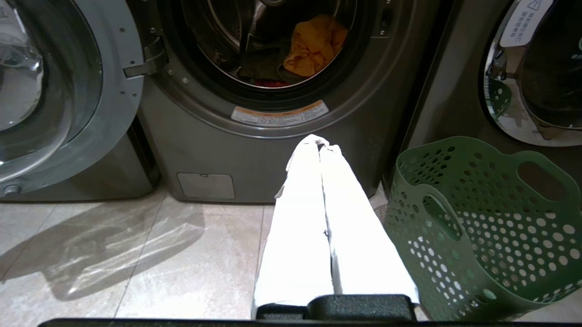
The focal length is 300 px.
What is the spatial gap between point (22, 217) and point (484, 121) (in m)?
1.308

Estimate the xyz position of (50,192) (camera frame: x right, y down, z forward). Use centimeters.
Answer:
(-72.9, 7.5, 88.7)

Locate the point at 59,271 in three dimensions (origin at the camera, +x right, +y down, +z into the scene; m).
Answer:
(-0.608, 0.271, 0.769)

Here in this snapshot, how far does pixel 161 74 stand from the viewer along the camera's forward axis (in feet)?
2.085

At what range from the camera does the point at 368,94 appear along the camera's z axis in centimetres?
67.0

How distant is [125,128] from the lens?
1.988 ft

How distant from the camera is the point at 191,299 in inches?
28.51

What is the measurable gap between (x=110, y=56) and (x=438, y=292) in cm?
77.9

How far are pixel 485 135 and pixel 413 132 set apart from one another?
167 mm

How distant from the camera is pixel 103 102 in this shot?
21.70 inches

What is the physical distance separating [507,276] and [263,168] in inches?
26.15

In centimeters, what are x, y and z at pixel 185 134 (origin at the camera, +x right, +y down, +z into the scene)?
(-26.3, -8.3, 73.2)

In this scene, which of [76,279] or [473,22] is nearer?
[473,22]

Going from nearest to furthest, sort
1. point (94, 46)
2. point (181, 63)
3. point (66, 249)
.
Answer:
point (94, 46) → point (181, 63) → point (66, 249)

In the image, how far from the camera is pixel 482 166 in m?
0.727

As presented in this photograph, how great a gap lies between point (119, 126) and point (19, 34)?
0.202 meters

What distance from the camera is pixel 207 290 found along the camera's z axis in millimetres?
742

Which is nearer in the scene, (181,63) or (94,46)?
(94,46)

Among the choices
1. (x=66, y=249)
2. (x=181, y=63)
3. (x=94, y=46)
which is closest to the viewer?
(x=94, y=46)

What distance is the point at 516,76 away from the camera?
1.971 ft

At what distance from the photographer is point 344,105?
2.309 ft

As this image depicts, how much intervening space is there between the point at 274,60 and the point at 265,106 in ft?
0.845
